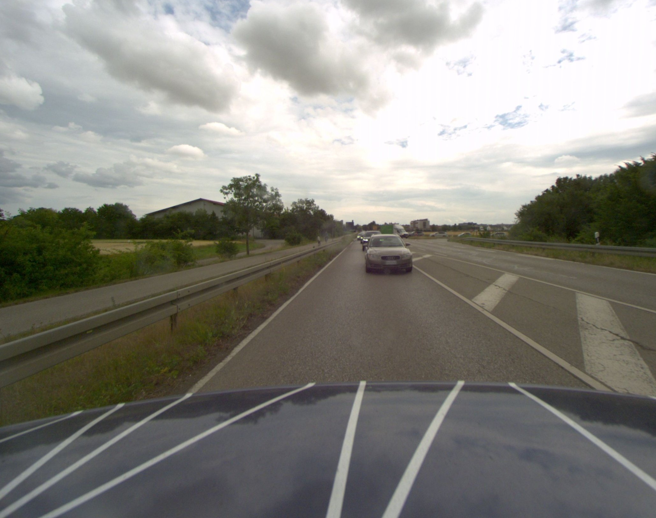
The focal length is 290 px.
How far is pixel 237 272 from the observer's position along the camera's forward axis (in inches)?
544

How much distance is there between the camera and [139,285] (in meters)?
11.2

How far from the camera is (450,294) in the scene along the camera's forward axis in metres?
7.24

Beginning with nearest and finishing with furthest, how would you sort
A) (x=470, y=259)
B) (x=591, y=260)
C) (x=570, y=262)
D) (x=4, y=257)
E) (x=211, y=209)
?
(x=4, y=257)
(x=591, y=260)
(x=570, y=262)
(x=470, y=259)
(x=211, y=209)

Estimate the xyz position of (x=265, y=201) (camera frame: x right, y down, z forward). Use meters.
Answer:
(-4.74, -4.60, 23.46)

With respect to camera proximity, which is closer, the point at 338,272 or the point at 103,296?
the point at 103,296

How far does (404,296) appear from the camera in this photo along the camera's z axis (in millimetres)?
7292

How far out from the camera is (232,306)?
6.04 m

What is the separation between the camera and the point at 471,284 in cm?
827

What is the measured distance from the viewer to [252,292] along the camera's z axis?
24.5ft

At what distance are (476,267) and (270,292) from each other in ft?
29.9

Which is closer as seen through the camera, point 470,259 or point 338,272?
point 338,272

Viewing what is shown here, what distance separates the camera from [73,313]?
295 inches

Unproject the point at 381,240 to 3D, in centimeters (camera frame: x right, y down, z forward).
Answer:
(231, -77, 1194)

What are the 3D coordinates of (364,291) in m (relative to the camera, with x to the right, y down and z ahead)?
(1.10, 0.91, 8.25)

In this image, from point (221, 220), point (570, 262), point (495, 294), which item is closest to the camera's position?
point (495, 294)

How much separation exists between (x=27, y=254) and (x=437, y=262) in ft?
48.4

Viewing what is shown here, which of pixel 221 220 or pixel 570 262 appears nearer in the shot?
pixel 570 262

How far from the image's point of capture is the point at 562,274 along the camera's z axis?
9233 millimetres

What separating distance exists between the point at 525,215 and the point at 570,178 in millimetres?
18047

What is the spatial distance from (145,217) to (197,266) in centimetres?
5818

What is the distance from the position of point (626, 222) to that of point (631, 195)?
169 cm

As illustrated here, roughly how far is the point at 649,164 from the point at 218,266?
25.9 m
